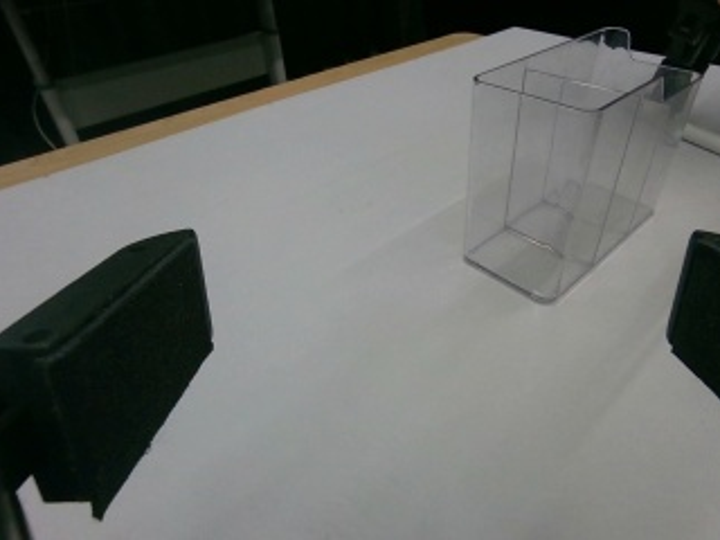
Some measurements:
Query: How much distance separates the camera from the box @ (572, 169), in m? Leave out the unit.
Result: 0.200
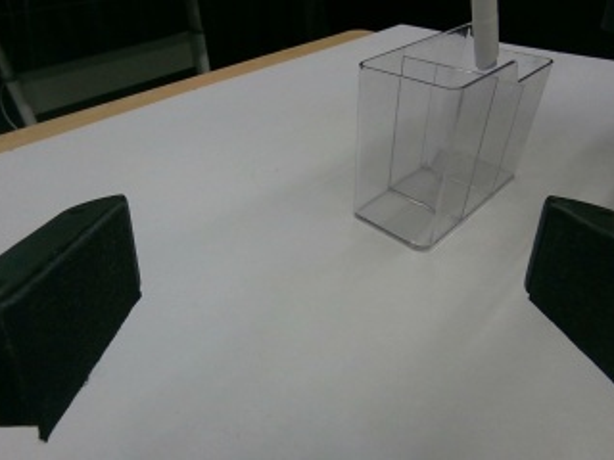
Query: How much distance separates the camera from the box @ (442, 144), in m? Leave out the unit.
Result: 0.217
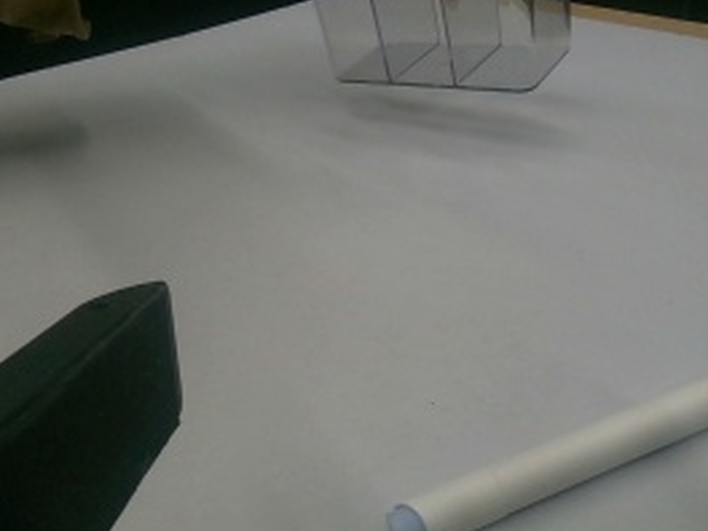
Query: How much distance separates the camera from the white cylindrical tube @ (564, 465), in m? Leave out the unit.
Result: 0.144
